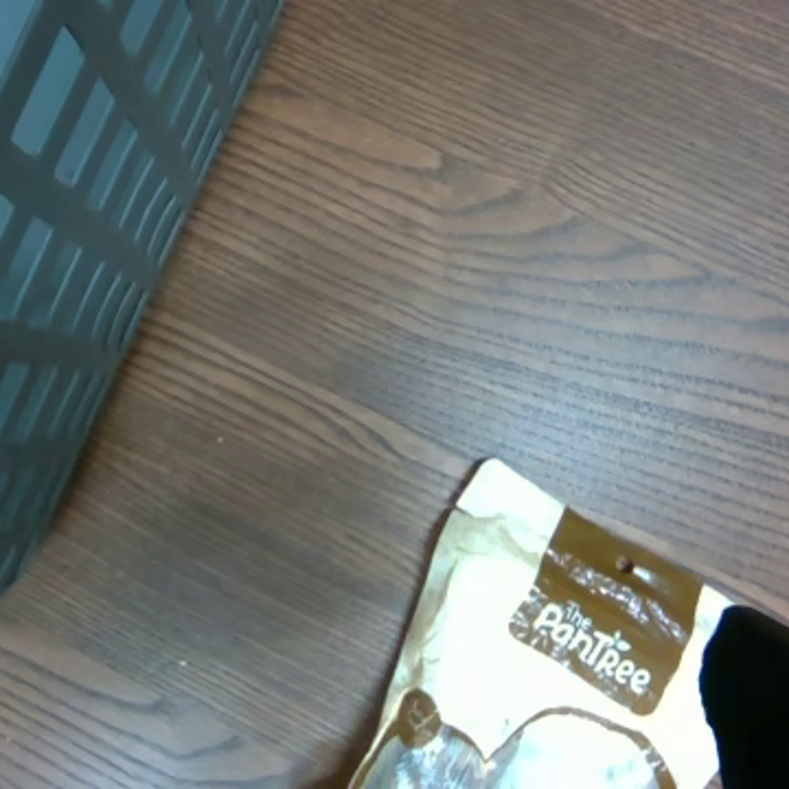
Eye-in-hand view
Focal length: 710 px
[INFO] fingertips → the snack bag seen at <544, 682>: 24.4 cm
